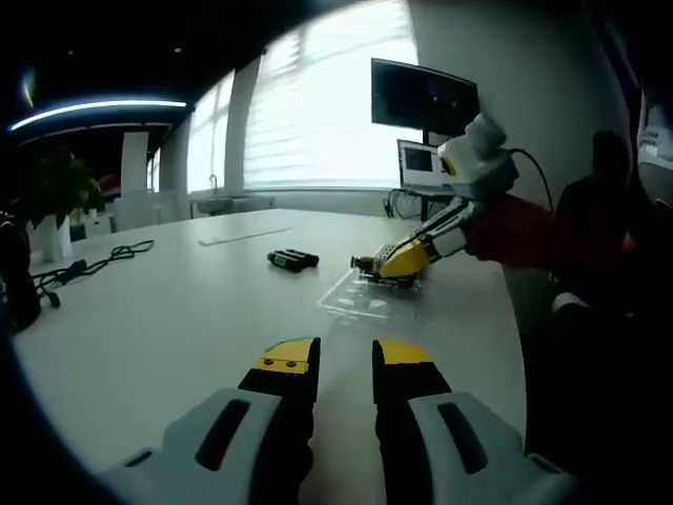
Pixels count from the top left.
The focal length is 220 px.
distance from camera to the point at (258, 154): 209.2 centimetres
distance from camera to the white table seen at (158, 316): 19.0 centimetres
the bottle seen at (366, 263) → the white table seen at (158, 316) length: 27.4 centimetres
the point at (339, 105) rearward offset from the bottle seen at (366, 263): 121.6 centimetres
